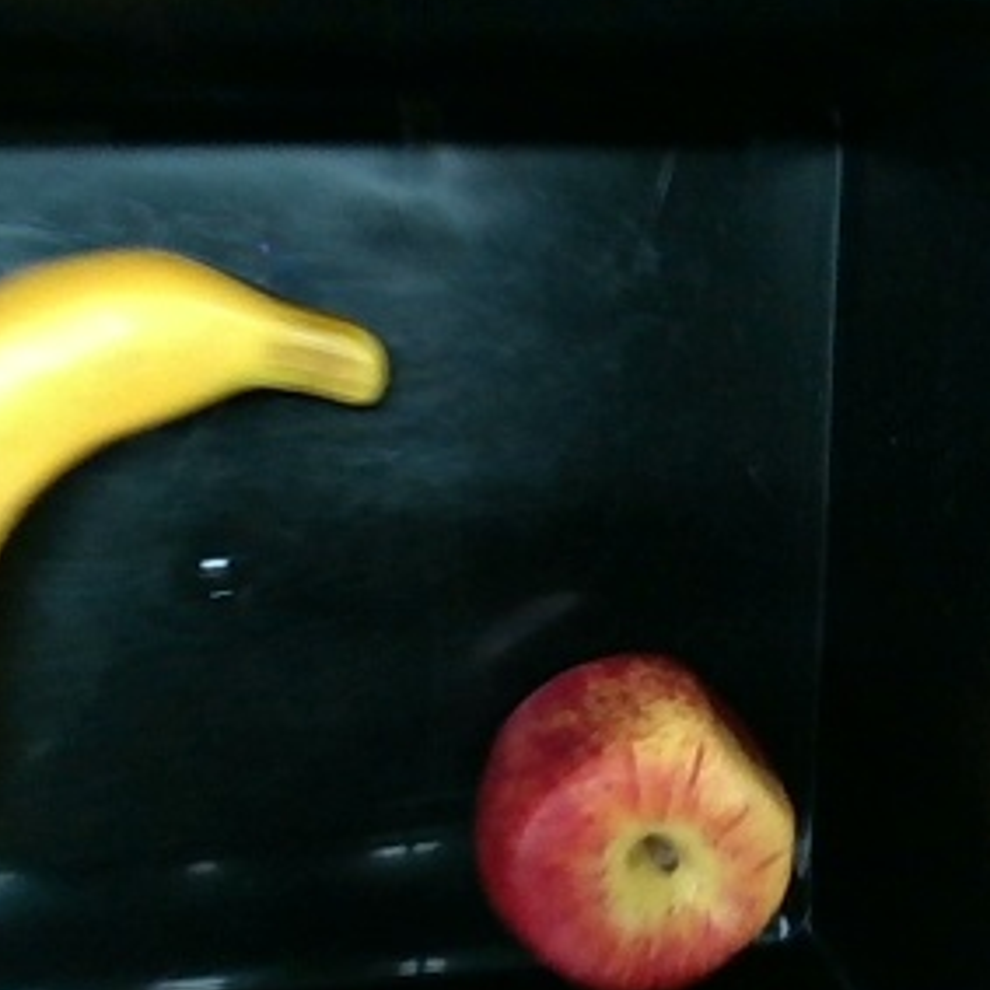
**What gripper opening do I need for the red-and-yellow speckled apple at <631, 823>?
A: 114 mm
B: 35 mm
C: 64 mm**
C

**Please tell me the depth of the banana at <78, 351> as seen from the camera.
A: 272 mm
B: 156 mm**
A

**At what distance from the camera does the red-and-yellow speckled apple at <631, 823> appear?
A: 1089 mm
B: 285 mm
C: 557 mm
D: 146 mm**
B

